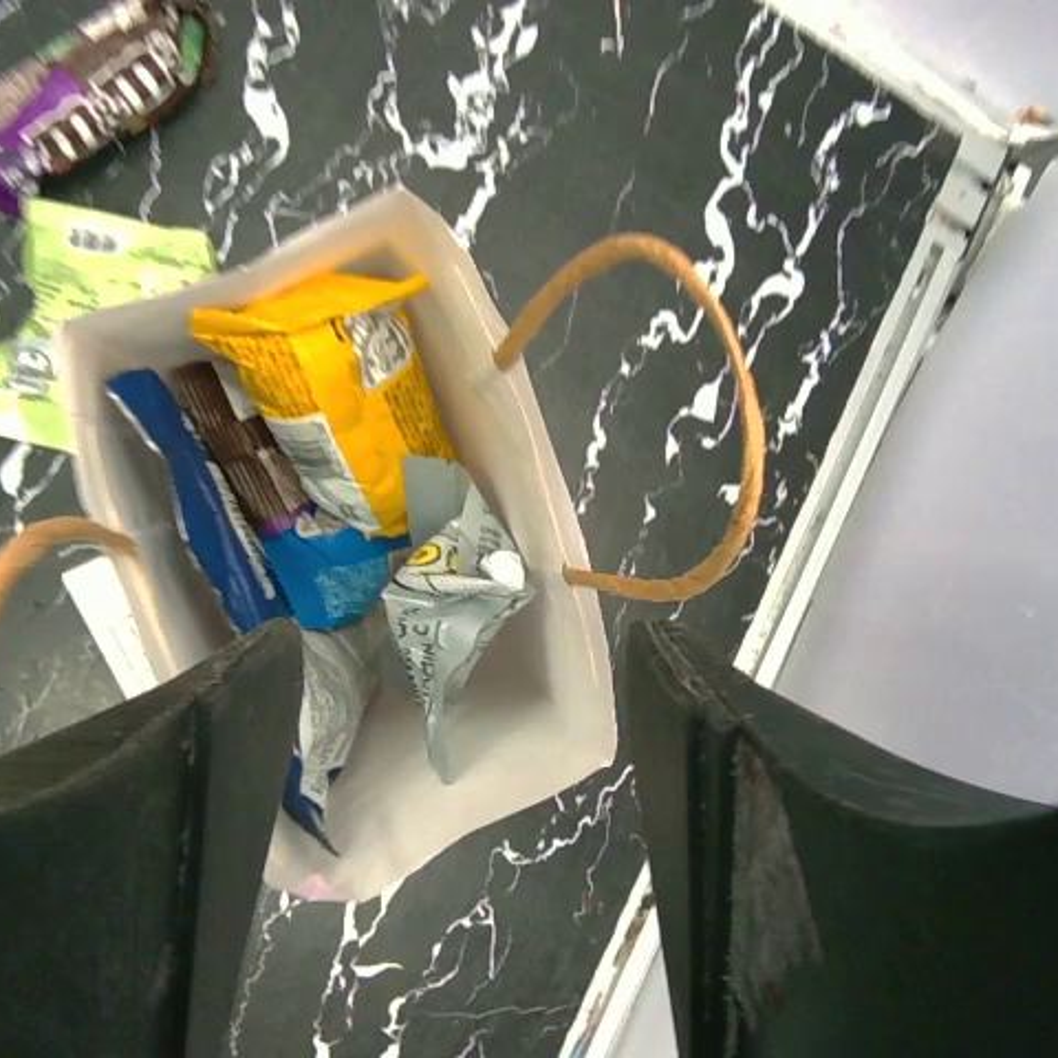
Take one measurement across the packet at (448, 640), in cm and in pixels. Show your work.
Actual size ~ 8.3 cm
Edges: (427, 755), (476, 491)
Size in the image = sqrt((476 - 427)**2 + (755 - 491)**2) = 269 px
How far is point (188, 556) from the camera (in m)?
0.225
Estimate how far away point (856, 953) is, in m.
0.060
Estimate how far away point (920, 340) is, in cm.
47.6
